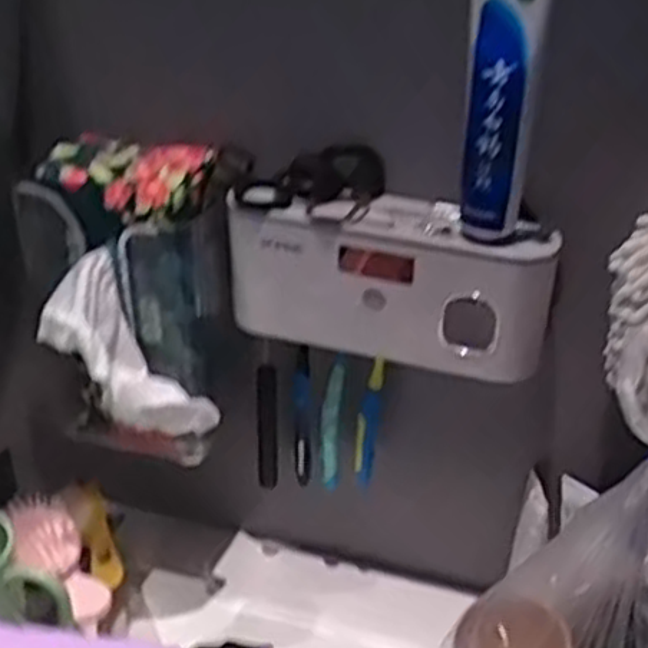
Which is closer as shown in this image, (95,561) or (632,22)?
(632,22)

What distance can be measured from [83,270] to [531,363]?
0.291 meters

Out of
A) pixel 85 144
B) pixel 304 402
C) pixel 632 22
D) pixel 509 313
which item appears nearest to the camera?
pixel 632 22

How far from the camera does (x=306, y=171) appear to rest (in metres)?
0.635

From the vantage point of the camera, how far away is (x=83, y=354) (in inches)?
22.70

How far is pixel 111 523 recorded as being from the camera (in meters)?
0.738

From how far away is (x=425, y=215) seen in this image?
0.614 metres

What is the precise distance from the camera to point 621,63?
0.541 metres

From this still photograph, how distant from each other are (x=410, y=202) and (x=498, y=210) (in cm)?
8.3

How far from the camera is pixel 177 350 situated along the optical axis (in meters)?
0.639

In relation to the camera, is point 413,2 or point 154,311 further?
point 154,311

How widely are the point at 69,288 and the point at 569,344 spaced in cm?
36.0

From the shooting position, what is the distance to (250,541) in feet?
2.649

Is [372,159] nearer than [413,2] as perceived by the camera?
No

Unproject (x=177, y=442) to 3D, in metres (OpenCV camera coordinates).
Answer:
(-0.105, 0.085, 0.675)

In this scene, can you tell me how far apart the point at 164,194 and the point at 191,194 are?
1.7 cm

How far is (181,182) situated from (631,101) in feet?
0.930

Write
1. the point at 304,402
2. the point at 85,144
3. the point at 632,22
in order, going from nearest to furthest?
the point at 632,22, the point at 85,144, the point at 304,402

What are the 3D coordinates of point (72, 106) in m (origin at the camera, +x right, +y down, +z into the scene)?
(-0.180, -0.156, 0.690)

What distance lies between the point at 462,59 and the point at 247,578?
459mm

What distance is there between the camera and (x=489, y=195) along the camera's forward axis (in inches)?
21.46

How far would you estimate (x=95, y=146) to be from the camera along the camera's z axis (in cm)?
63.4

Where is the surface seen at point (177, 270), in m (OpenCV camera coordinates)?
(-0.095, -0.035, 0.614)
